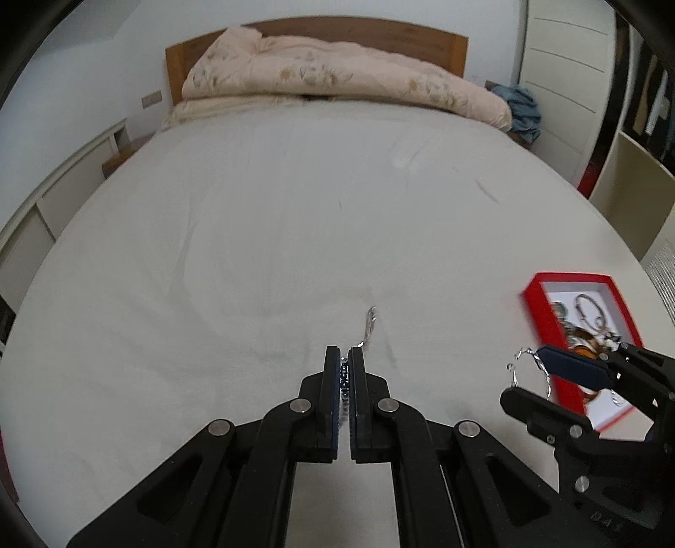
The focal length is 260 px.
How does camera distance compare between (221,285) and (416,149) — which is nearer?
(221,285)

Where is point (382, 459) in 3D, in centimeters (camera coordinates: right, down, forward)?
(1.3, 5.5, 6.8)

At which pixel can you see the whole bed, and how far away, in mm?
(252,219), 360 mm

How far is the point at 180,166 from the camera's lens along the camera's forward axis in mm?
530

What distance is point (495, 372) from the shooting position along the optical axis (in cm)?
21.6

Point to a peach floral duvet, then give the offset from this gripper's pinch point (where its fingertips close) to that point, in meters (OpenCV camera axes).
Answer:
(337, 80), offset (-0.020, -0.917, 0.719)

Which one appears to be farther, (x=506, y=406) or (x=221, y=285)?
(x=221, y=285)

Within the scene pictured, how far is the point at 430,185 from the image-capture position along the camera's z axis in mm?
441

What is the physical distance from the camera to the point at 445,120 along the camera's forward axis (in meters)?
0.860

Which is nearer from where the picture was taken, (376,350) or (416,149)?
(376,350)

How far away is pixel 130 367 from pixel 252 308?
162 mm

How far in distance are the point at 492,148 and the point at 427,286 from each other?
2.397ft

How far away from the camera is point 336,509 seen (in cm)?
14.4

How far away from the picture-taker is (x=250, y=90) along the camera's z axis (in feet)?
2.821

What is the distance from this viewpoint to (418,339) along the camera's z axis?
0.795ft

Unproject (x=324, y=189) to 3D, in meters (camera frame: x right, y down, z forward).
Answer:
(-0.030, -0.163, 0.416)

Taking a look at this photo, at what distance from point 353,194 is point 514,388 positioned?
0.368 meters

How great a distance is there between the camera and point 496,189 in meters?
0.465

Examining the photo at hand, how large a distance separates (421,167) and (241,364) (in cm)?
50.0
